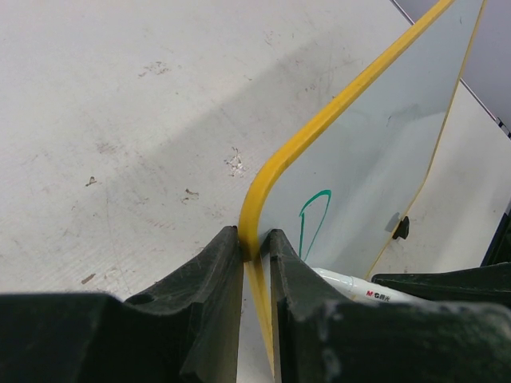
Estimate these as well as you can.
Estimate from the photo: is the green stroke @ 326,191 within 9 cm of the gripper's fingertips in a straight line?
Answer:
Yes.
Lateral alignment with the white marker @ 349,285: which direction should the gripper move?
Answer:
right
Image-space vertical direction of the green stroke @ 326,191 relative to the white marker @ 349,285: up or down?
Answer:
up
